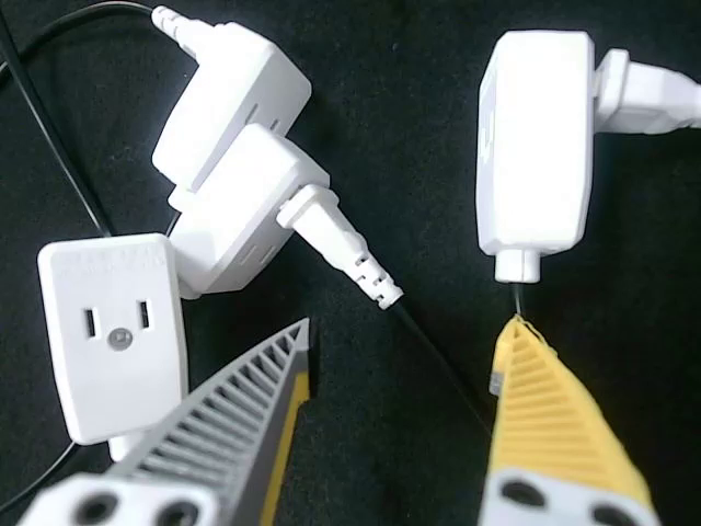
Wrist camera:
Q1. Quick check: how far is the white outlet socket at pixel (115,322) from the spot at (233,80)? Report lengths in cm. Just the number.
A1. 7.2

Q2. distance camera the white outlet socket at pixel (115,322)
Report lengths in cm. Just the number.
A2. 12.0

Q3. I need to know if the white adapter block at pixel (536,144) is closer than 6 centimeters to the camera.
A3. Nope

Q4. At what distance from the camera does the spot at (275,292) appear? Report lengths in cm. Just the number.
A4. 15.7

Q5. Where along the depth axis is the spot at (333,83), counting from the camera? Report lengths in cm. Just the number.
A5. 16.0

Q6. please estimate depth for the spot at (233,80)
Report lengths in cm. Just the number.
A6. 13.9

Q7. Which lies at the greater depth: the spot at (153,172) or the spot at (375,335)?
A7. spot at (153,172)

